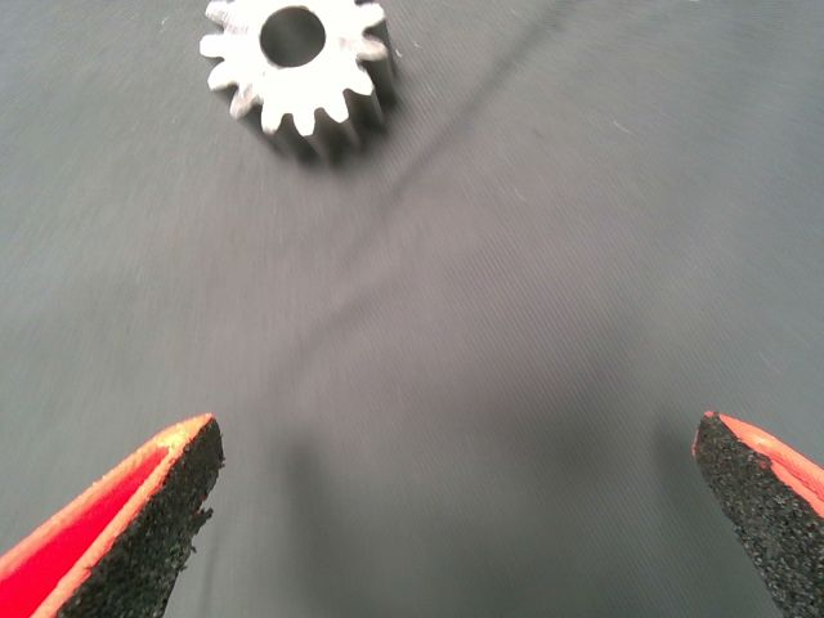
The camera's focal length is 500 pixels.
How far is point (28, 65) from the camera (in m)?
0.12
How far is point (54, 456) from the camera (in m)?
0.13
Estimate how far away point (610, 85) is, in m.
0.12
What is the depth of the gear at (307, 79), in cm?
11.5
